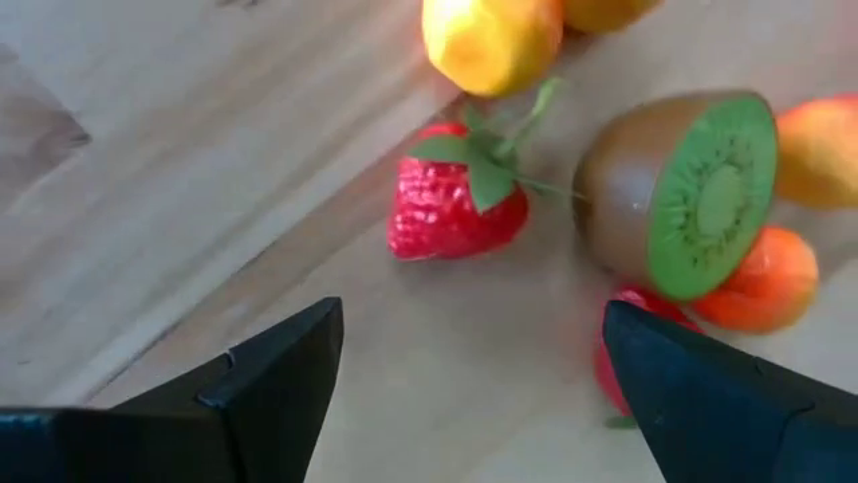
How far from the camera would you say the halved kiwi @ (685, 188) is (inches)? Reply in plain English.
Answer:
The z-distance from the camera to the halved kiwi @ (685, 188) is 3.5 in.
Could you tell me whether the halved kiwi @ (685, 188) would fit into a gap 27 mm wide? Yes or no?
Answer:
no
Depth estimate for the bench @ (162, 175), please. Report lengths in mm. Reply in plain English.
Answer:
From the lens, the bench @ (162, 175) is about 103 mm away.
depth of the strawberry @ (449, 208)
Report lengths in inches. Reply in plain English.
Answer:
Seen from the camera, the strawberry @ (449, 208) lies at a depth of 3.6 in.
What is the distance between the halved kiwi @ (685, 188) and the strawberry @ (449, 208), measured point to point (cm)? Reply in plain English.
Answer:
The strawberry @ (449, 208) lies at a distance from the halved kiwi @ (685, 188) of about 4.9 cm.
